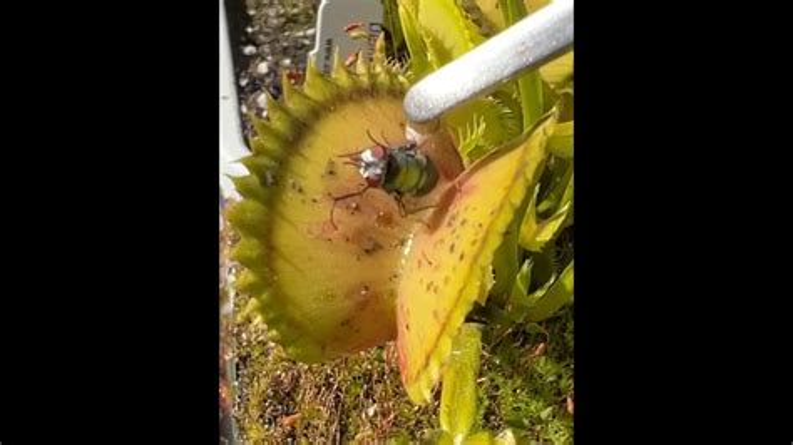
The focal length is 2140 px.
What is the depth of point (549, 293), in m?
0.22
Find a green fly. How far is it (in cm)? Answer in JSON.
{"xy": [392, 171], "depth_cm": 21.8}
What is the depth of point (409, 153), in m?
0.22
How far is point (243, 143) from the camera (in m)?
0.23
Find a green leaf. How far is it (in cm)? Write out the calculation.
Location: (460, 382)
Edge pixels: (454, 437), (469, 323)
Span in pixels = √((469 - 454)² + (437 - 323)²) = 115 px
Real span ≈ 1.2 cm
Distance = focal length × real span / span in pixels = 2140 × 1.2 / 115 = 22.3 cm
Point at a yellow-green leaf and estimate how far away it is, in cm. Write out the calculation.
Location: (460, 256)
Edge pixels: (407, 390), (554, 112)
Span in pixels = √((554 - 407)² + (390 - 112)²) = 314 px
Real span ≈ 3.1 cm
Distance = focal length × real span / span in pixels = 2140 × 3.1 / 314 = 21.1 cm
